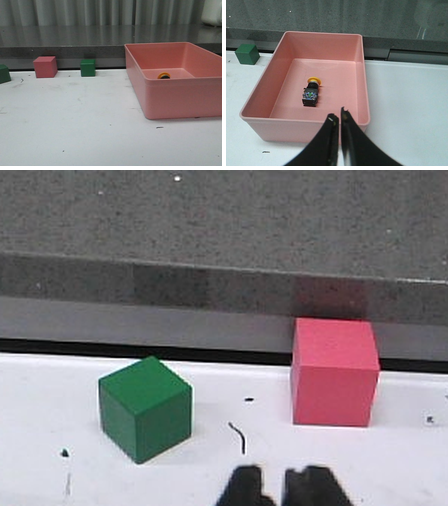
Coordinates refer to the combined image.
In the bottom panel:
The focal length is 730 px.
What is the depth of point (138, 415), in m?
0.493
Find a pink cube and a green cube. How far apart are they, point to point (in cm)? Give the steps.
Pink cube: at (335, 372), depth ≈ 53.6 cm
Green cube: at (145, 409), depth ≈ 49.6 cm
Offset across the image ≈ 13.3 cm
Depth offset = 53.6 - 49.6 = 4.0 cm
Straight-line distance = sqrt(offset across the image^2 + depth offset^2) = sqrt(13.3^2 + 4.0^2) = 13.9 cm
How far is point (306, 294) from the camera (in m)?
0.580
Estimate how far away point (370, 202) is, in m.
0.676
